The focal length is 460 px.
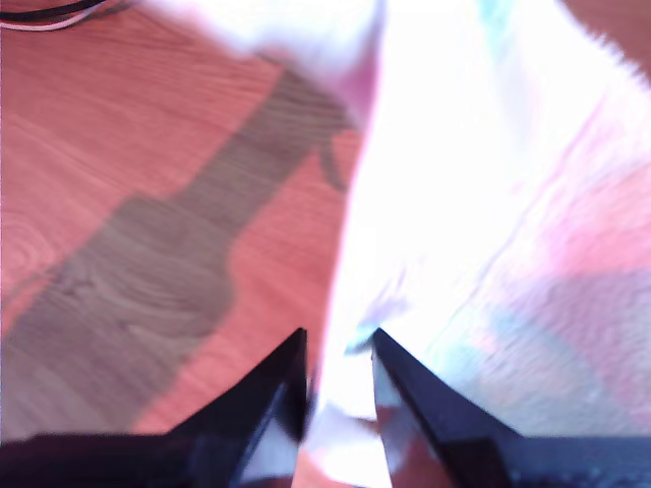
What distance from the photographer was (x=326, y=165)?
0.256 meters

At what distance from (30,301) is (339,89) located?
0.232m

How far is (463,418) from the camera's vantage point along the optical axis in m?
0.083

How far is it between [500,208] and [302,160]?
11.4 cm

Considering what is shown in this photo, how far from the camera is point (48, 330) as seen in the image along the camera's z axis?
0.912 ft

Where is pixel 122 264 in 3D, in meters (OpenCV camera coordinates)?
(-0.125, 0.011, 0.276)

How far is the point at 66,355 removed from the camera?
26.8 centimetres

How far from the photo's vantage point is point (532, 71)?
0.217 metres

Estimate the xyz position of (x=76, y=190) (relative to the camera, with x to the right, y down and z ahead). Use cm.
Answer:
(-17.0, -3.7, 30.8)

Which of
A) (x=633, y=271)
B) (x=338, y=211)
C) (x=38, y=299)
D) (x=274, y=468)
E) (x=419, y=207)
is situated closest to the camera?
(x=274, y=468)

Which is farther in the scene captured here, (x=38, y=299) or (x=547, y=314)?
(x=38, y=299)

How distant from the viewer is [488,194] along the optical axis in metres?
0.205

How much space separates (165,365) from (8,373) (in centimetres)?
11.3

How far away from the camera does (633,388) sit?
0.168 metres

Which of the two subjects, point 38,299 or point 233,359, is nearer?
point 233,359

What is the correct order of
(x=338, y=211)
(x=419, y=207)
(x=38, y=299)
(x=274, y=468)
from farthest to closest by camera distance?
(x=38, y=299) → (x=338, y=211) → (x=419, y=207) → (x=274, y=468)

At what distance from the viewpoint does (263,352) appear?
0.759ft

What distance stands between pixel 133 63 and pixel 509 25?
253 millimetres

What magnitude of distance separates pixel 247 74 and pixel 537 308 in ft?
0.726

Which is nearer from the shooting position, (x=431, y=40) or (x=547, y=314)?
(x=547, y=314)

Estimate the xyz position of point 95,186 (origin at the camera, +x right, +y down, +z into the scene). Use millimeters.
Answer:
(-156, -39, 304)

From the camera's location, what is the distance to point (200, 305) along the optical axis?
0.251m
